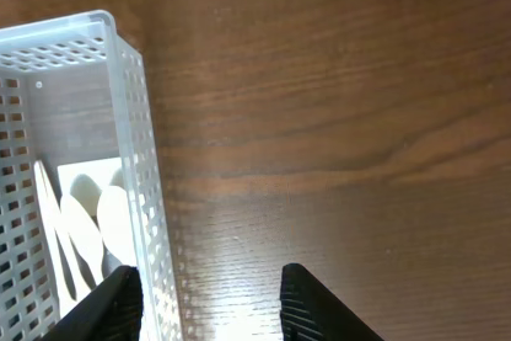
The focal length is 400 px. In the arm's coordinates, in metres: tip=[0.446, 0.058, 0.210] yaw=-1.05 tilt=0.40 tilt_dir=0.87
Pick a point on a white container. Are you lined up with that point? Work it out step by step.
White container: pixel (39, 90)
Going straight down, the gripper lands at: (245, 178)
Error right in the image ≈ -0.169 m
Error up in the image ≈ 0.069 m
Image right, in the arm's axes = (cos(yaw), sin(yaw)) = (cos(-1.05), sin(-1.05)) = (0.498, -0.867)
Image up, in the arm's axes = (-sin(yaw), cos(yaw)) = (0.867, 0.498)
Move = error right * image right + error up * image up = -0.169 * (0.498, -0.867) + 0.069 * (0.867, 0.498) = (-0.024, 0.181) m
Goal = tip + move = (0.446, 0.058) + (-0.024, 0.181) = (0.422, 0.239) m
Distance to move = sqrt((-0.024)^2 + 0.181^2) = 0.183 m
Lined up (within 0.02 m)? 0.183 >= 0.02, so no
